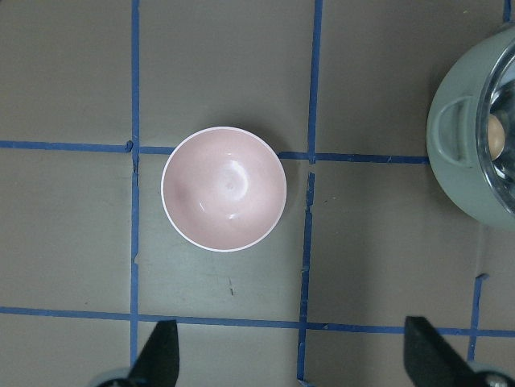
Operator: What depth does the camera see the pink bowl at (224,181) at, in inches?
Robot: It's roughly 19.8 inches from the lens.
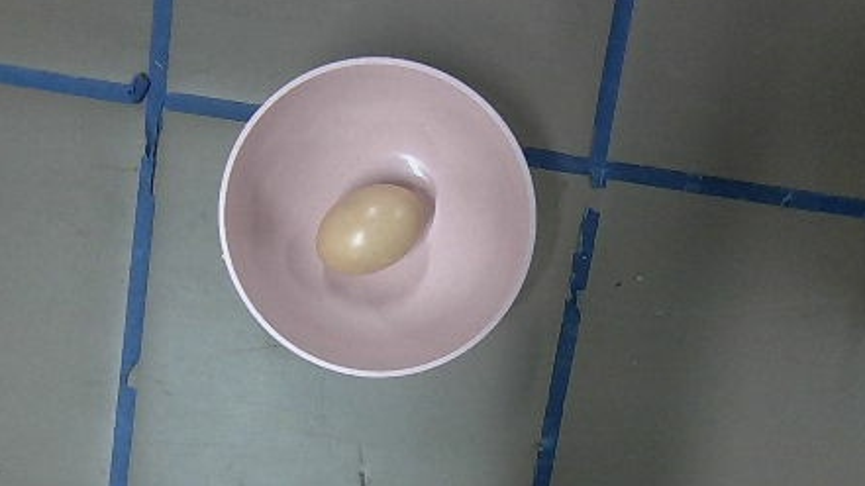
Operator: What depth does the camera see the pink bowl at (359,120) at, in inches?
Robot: It's roughly 18.3 inches from the lens.
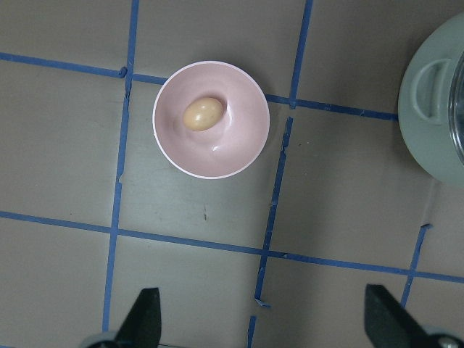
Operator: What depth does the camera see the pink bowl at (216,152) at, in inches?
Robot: It's roughly 19.4 inches from the lens.
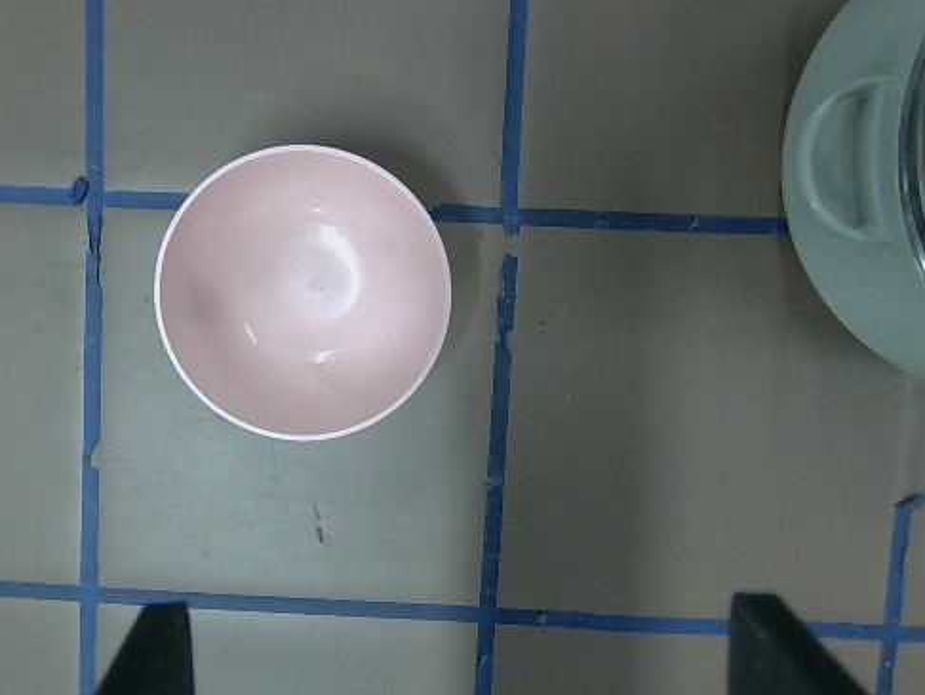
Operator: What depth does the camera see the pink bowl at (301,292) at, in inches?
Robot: It's roughly 19.8 inches from the lens.
